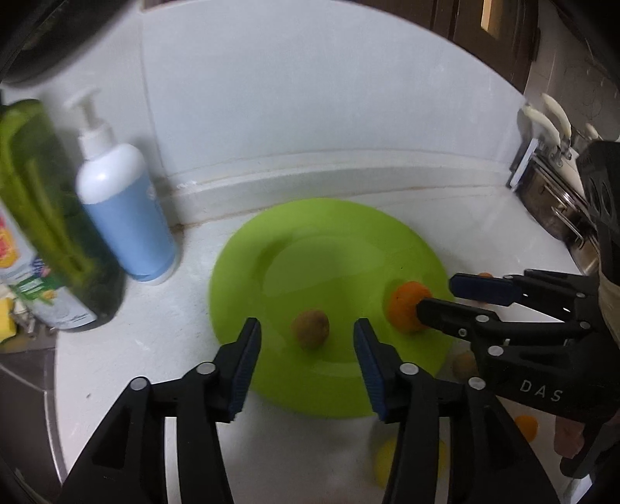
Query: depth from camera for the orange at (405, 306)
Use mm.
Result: about 166 mm
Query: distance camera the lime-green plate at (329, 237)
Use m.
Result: about 0.245 m
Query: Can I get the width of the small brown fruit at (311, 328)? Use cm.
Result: about 2.8 cm
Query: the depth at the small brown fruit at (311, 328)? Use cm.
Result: about 16.0 cm
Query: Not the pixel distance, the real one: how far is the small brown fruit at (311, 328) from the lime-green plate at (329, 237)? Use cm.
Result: about 11.4 cm
